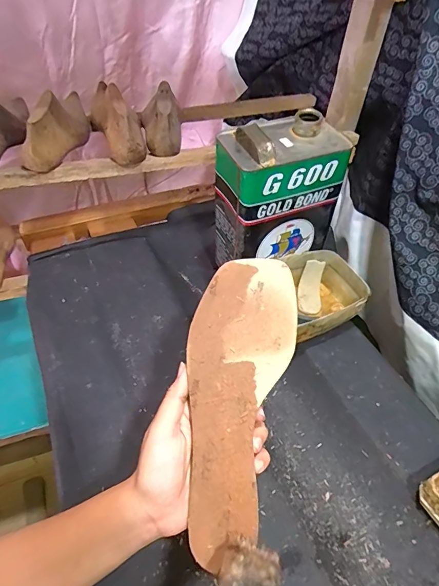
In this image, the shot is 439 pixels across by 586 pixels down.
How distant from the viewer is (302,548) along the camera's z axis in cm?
39.9

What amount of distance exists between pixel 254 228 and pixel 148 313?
0.700 ft

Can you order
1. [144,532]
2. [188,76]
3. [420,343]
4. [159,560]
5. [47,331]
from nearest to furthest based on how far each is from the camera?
[144,532] → [159,560] → [47,331] → [420,343] → [188,76]

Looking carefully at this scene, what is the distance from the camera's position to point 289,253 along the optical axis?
1.979 ft

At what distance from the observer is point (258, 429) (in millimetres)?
306

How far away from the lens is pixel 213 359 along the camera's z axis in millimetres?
305

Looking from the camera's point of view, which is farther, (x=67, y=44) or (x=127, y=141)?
(x=67, y=44)

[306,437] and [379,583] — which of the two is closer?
[379,583]

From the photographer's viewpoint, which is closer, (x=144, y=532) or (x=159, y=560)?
(x=144, y=532)

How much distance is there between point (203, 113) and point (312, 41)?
260mm

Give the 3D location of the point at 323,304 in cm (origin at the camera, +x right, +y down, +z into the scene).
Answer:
(17.4, 1.9, 63.4)

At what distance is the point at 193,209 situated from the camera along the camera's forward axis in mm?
789

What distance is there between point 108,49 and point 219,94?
275mm

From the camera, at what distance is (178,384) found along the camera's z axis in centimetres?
30.3

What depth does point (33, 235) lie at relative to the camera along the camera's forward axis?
719mm

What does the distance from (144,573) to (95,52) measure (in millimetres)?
956

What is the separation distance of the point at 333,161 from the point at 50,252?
19.56 inches

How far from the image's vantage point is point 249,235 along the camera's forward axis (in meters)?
0.543

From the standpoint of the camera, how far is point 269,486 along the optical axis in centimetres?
43.8

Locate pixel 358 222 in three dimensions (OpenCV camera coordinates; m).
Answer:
(0.289, -0.146, 0.790)

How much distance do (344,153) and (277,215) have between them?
0.381 ft

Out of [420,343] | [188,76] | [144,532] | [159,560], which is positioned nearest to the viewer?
[144,532]

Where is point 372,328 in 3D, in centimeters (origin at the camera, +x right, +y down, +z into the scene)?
(35.7, 8.4, 89.2)
